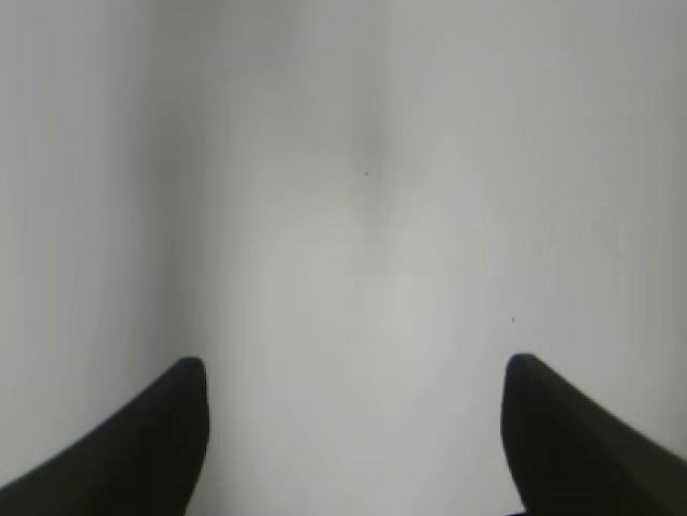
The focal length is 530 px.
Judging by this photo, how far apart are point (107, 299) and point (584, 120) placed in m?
0.295

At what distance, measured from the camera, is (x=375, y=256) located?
1.020 ft

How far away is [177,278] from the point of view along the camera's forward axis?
31.8cm

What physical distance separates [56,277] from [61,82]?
115 millimetres

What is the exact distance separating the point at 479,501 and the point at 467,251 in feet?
0.518

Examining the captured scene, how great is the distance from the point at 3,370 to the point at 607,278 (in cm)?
36.9

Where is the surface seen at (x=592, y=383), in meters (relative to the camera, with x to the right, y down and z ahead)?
(0.147, 0.085, 0.316)

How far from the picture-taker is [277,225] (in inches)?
12.23

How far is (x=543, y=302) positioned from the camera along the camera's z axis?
1.017 ft

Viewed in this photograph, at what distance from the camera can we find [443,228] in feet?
1.006

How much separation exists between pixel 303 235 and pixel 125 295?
11.4cm

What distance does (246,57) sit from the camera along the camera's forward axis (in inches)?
11.71

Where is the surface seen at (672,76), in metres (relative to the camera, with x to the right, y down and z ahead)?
(0.178, -0.089, 0.289)

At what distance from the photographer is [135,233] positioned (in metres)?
0.315

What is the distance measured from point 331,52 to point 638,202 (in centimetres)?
19.2

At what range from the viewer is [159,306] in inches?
12.64

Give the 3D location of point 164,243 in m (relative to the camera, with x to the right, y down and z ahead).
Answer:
(-0.106, 0.002, 0.315)

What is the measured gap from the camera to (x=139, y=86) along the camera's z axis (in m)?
0.302
